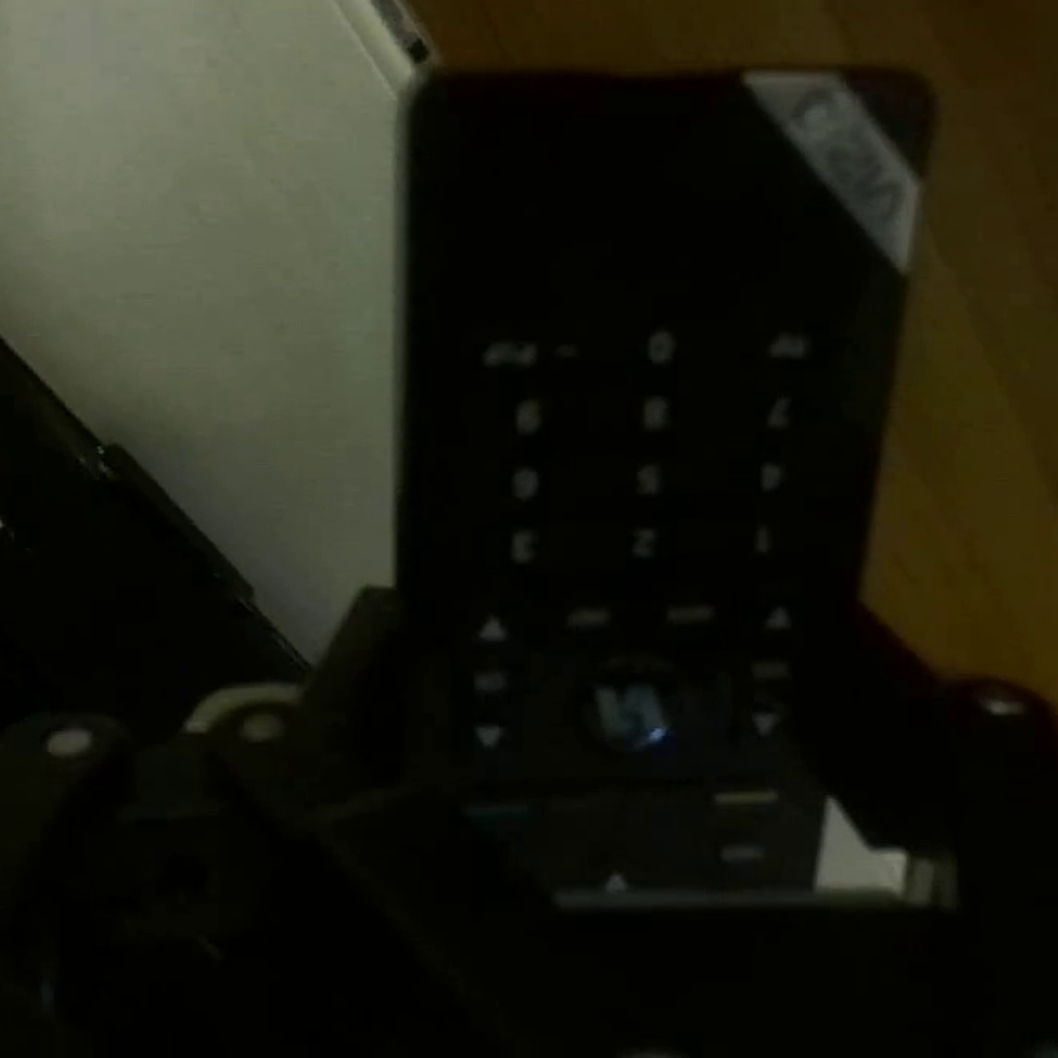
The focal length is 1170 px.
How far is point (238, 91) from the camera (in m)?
0.32
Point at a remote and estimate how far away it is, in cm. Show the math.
Position in the image: (665, 219)
Endpoints: (402, 478), (872, 489)
Span in the image = √((872 - 402)² + (489 - 478)²) = 470 px
Real span ≈ 5.6 cm
Distance = focal length × real span / span in the image = 1170 × 5.6 / 470 = 13.9 cm
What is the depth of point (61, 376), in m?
0.35
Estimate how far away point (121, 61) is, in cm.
31.7
